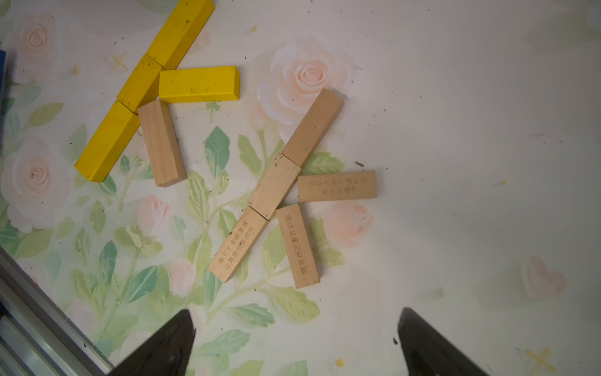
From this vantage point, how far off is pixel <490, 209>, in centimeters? 19.8 cm.
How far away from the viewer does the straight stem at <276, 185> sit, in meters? It's roughly 0.215 m from the lens.
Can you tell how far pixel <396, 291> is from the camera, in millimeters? It's roughly 206 mm from the lens.
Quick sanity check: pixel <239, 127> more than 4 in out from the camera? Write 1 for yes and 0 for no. 1
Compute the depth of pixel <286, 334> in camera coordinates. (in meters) 0.219 m or so.
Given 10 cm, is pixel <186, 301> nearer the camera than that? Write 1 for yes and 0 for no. 0
